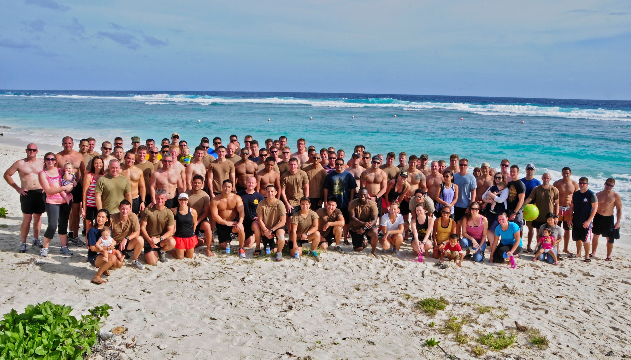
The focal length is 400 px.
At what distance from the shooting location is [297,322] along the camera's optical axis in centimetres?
521

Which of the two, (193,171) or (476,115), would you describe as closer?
(193,171)

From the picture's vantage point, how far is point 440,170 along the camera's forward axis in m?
8.55

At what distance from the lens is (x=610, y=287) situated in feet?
21.5

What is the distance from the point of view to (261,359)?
442 centimetres

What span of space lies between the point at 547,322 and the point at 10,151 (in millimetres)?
19738

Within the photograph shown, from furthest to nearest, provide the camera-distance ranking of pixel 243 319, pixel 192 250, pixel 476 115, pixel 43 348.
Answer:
pixel 476 115
pixel 192 250
pixel 243 319
pixel 43 348

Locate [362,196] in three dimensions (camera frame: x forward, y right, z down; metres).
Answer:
(7.69, 0.90, 0.31)

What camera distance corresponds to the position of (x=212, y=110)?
142ft

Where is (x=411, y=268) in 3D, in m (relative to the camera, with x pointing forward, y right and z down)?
(7.05, 1.67, 1.55)

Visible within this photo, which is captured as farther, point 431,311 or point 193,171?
point 193,171

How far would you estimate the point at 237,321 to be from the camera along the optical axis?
203 inches

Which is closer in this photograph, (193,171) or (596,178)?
(193,171)

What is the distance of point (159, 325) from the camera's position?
4961 mm

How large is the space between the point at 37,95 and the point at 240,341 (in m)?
92.7

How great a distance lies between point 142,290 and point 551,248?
705 centimetres

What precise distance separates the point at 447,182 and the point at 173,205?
544cm

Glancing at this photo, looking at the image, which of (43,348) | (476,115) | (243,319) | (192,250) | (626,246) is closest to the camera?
(43,348)

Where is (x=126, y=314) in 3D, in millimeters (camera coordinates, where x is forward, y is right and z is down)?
(5152, -2420, 1723)

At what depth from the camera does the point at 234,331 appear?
4.93 metres

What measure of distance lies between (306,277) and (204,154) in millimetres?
4112

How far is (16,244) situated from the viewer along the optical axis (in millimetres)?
7223

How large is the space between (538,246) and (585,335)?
2826mm
